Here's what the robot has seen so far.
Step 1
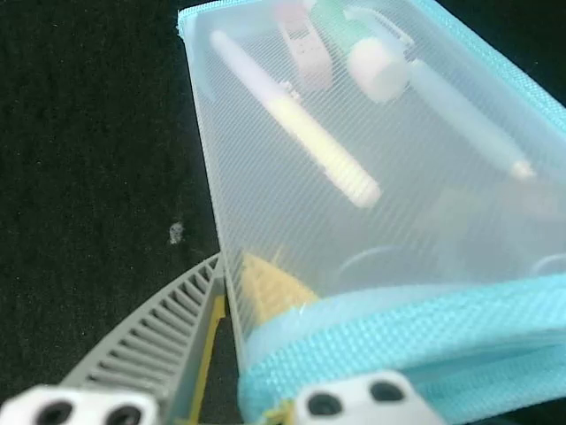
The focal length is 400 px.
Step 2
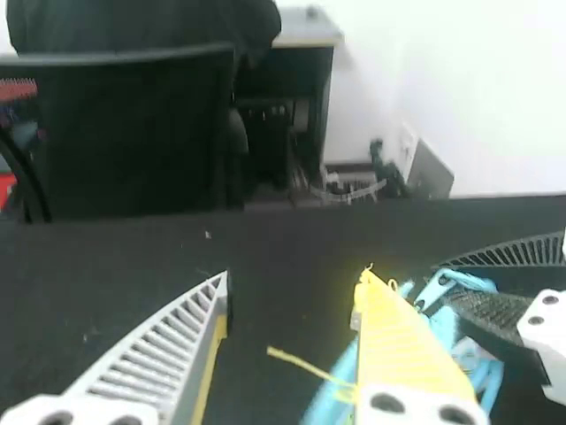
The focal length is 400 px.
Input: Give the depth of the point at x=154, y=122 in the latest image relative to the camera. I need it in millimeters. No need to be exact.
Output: The depth is 724 millimetres.
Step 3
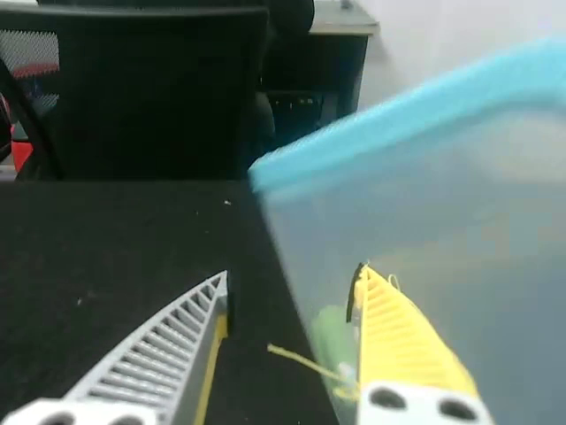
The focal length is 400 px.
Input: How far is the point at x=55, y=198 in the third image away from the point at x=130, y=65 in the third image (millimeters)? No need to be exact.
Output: Straight line: 244 millimetres.
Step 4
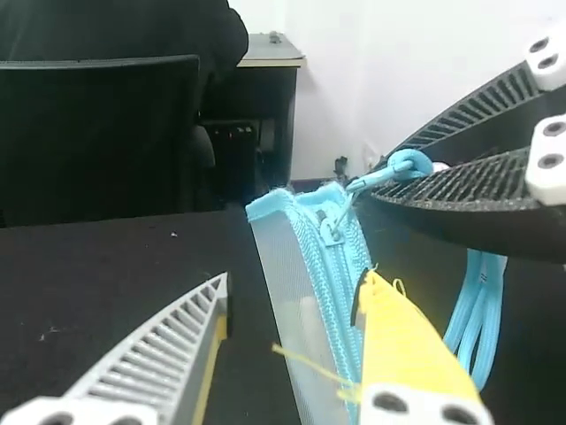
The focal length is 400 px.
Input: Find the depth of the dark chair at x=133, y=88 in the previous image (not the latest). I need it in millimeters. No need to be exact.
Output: Estimated at 636 millimetres.
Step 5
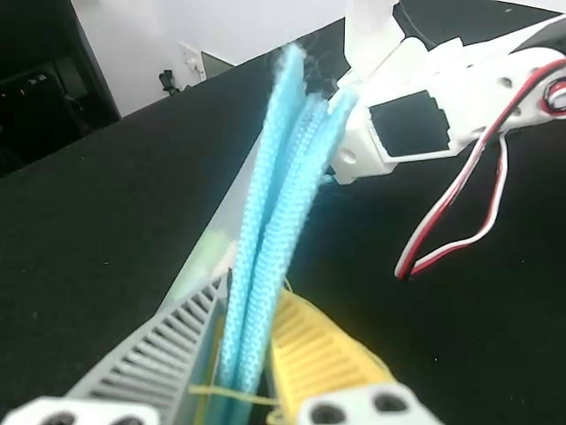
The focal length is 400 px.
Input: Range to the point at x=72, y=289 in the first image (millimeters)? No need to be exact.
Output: Maybe 221 millimetres.
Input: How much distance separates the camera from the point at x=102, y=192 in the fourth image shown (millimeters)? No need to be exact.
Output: The depth is 719 millimetres.
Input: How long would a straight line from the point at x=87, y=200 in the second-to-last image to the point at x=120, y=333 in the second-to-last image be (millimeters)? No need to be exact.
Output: It comes to 391 millimetres.
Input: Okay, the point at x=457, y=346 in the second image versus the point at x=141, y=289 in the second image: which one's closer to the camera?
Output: The nearer one is the point at x=457, y=346 in the second image.
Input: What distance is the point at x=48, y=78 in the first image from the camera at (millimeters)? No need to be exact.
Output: Roughly 226 millimetres from the viewpoint.
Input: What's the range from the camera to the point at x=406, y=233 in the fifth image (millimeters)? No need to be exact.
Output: Maybe 301 millimetres.
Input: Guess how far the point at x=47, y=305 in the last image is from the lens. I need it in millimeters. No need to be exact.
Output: Maybe 305 millimetres.
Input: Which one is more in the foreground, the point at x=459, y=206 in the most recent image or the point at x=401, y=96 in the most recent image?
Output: The closer one is the point at x=401, y=96 in the most recent image.
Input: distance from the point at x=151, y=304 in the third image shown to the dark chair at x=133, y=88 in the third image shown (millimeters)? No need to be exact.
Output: About 405 millimetres apart.
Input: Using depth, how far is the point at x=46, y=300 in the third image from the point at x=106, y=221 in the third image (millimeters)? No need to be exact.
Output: roughly 116 millimetres
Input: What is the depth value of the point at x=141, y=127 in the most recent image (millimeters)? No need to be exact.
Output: Depth: 458 millimetres.
